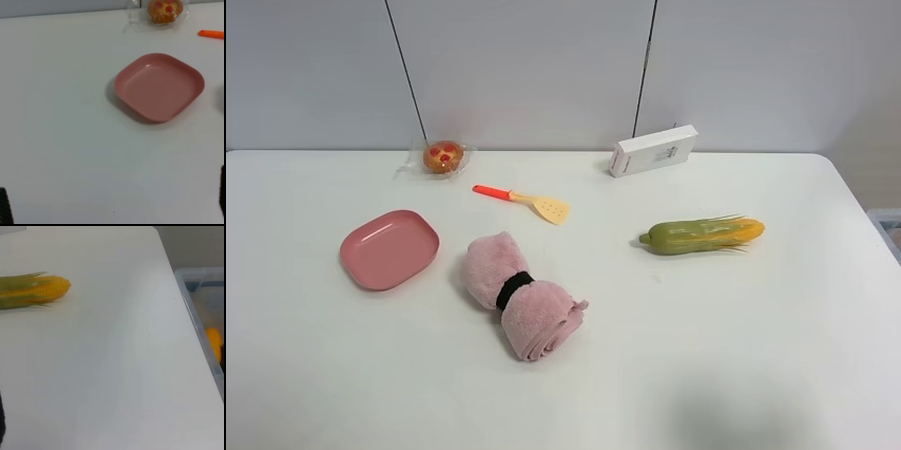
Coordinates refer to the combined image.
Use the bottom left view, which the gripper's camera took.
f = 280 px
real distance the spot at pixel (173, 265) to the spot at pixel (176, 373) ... 52cm
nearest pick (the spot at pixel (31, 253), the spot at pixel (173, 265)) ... The spot at pixel (31, 253)
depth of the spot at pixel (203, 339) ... 50cm
